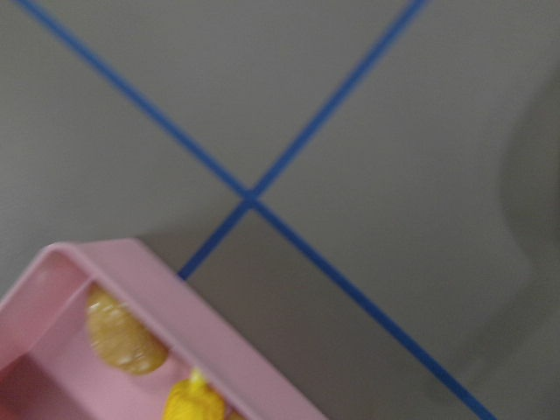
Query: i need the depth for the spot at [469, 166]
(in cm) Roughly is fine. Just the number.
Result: 33
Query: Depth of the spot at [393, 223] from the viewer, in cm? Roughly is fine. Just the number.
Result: 34
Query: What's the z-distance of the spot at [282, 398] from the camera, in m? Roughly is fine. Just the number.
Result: 0.33
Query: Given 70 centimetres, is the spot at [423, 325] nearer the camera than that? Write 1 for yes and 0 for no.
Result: 1
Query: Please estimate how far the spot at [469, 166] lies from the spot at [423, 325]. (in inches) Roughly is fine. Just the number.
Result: 5
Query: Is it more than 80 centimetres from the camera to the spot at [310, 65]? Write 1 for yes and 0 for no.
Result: 0
